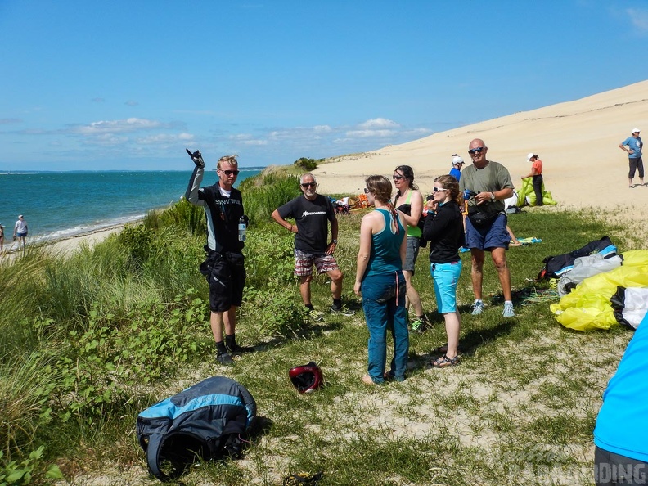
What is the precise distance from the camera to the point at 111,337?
5539 millimetres

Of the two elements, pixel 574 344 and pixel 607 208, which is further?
pixel 607 208

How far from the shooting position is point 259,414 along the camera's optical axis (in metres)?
4.16

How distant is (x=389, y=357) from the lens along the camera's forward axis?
204 inches

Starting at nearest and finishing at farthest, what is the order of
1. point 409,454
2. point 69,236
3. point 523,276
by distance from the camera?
point 409,454, point 523,276, point 69,236

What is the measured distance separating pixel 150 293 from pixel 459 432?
449 cm

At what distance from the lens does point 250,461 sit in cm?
351

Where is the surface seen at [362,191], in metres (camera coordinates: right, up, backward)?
(1.76, 2.35, -23.36)

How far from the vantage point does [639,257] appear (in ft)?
19.6

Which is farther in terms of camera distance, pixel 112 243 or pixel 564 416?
pixel 112 243

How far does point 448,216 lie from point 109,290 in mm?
4353

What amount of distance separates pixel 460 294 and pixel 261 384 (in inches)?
139

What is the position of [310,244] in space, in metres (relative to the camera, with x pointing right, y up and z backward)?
(-0.17, -0.02, -6.61)

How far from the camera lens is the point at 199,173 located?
484 cm

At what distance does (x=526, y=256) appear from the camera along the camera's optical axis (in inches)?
360

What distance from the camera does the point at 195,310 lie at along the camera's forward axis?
6.44m

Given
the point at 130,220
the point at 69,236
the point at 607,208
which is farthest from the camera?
the point at 130,220

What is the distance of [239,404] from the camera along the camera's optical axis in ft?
12.4

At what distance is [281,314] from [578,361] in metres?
3.09

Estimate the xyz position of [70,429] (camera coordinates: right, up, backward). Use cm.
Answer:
(-189, -139, -385)

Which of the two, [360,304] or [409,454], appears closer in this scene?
[409,454]

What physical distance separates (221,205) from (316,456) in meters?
2.68

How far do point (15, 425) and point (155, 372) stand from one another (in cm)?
133
